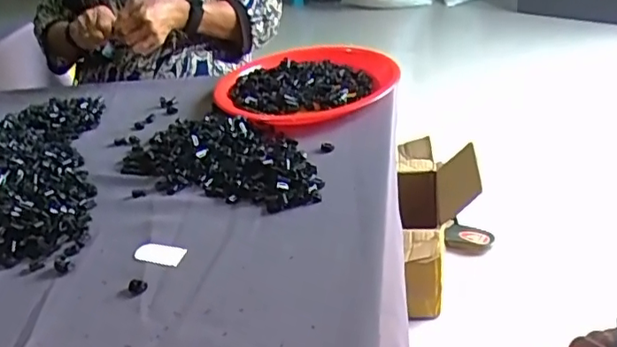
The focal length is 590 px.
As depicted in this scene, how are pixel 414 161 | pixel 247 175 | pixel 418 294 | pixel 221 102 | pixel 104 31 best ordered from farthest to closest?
pixel 414 161, pixel 418 294, pixel 104 31, pixel 221 102, pixel 247 175

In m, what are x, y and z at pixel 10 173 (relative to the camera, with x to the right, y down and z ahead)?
(-0.340, 0.000, 0.675)

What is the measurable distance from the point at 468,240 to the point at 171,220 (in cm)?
89.1

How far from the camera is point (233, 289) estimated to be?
1.676ft

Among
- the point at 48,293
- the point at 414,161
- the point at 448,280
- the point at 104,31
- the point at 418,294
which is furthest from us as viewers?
the point at 448,280

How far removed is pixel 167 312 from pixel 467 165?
0.807 meters

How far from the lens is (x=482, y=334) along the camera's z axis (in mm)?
1488

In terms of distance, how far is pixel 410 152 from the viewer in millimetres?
1271

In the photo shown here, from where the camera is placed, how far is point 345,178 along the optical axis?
636mm

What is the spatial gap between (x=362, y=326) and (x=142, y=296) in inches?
7.70

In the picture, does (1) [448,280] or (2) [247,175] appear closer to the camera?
(2) [247,175]

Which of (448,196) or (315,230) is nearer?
(315,230)

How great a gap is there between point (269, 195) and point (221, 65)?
547mm

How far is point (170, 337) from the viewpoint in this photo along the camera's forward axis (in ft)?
1.555

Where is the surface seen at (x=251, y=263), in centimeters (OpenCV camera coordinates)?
(-5.1, 8.2, 53.5)

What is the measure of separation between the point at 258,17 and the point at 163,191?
1.651 feet

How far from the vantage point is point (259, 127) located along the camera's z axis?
29.58 inches

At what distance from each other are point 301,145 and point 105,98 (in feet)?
1.301

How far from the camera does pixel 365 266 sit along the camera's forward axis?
533 millimetres

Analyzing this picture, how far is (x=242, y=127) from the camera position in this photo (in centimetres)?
74.3

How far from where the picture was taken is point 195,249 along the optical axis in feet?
1.878

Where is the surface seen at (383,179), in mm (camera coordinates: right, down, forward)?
(83, 6, 645)

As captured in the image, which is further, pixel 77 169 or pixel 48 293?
pixel 77 169
